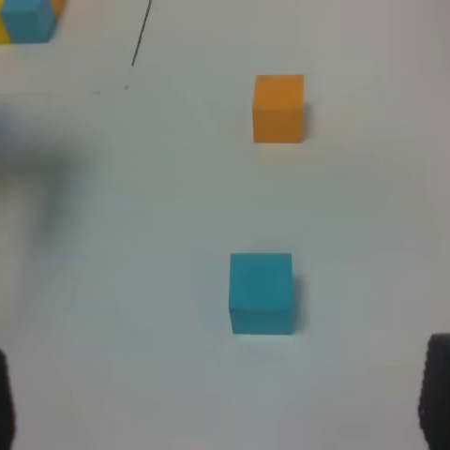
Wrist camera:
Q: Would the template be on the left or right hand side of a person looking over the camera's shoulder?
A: Left
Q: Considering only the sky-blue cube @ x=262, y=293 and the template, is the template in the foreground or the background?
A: The background
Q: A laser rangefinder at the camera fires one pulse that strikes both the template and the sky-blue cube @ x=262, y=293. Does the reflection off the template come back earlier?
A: No
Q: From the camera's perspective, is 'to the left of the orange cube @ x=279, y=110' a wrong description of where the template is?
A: No
